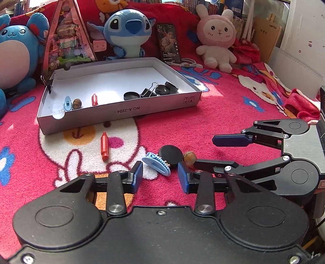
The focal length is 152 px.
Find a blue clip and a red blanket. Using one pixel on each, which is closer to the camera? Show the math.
Blue clip: pixel (156, 163), depth ≈ 17.6 cm
Red blanket: pixel (223, 114), depth ≈ 30.1 cm
Comparison: 17.6 < 30.1
Closer to the camera: blue clip
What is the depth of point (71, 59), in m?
0.328
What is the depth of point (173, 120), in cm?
26.4
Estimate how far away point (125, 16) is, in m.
0.318
